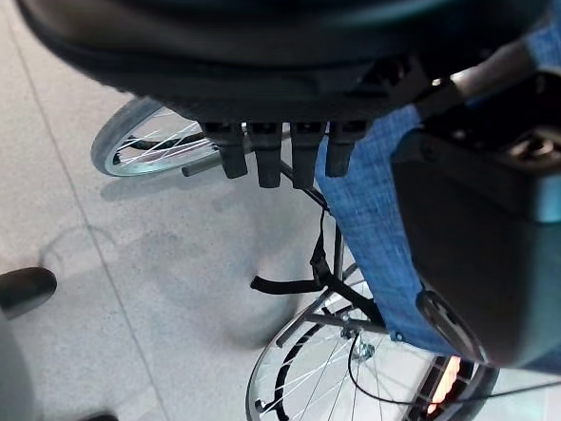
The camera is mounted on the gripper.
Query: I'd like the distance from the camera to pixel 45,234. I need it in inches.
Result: Roughly 23 in.
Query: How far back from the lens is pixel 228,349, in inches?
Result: About 35 in from the camera.
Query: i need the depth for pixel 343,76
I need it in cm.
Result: Its depth is about 6 cm.
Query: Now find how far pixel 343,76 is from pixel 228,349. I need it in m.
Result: About 0.96 m, straight-line.
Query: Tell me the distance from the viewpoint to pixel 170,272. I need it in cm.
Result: Pixel 170,272 sits about 76 cm away.
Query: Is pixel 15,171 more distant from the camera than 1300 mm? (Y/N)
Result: N
